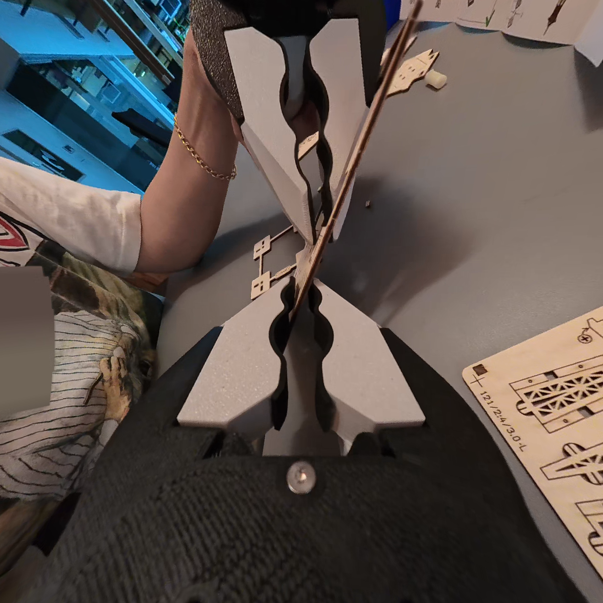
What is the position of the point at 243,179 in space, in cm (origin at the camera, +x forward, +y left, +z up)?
(46.3, 10.7, 22.4)

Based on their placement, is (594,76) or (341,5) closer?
(341,5)

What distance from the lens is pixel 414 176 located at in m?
0.201

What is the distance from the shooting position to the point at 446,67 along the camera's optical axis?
24.5 centimetres

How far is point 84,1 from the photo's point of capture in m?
4.087

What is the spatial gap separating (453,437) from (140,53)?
5.578m

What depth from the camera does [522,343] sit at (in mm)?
110

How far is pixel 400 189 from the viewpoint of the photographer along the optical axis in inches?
8.01

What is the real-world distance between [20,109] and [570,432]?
6062 mm

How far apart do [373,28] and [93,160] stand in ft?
18.814

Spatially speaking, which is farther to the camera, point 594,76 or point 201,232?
point 201,232

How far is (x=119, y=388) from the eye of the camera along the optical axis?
0.823ft

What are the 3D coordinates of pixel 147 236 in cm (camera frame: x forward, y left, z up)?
(31.9, 19.4, 8.3)

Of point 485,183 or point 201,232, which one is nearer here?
point 485,183

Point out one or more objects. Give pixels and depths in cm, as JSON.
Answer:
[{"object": "white peg", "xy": [435, 80], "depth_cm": 23.2}, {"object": "paper sheet", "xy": [522, 19], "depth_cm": 19.3}]

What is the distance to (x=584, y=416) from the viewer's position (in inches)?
3.56

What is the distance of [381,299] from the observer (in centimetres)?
16.6

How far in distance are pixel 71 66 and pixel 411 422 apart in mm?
6761
